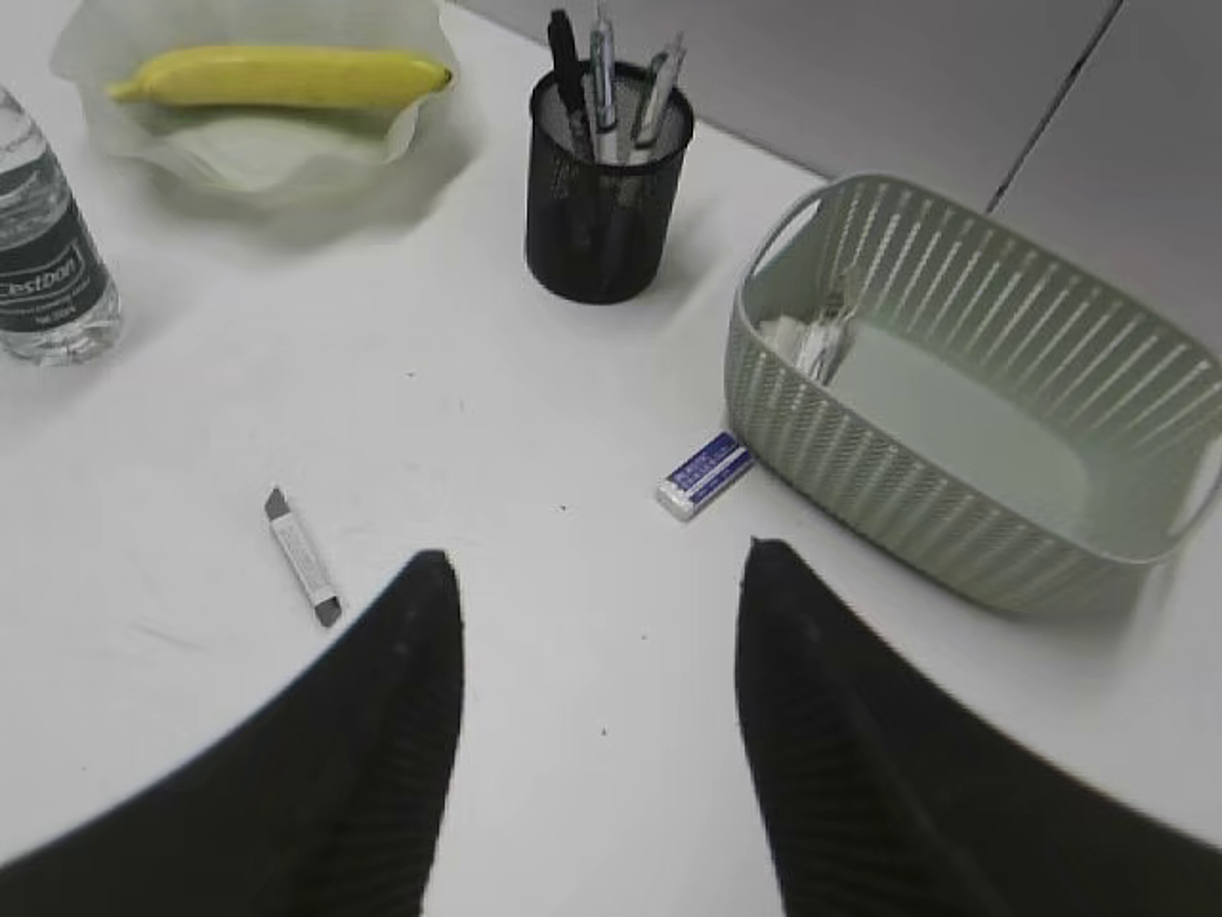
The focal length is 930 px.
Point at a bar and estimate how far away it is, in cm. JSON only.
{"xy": [302, 553], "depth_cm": 39.9}
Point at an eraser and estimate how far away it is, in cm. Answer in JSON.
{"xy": [703, 476], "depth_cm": 44.0}
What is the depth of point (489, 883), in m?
0.348
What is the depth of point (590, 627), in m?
0.404
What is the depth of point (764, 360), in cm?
39.4
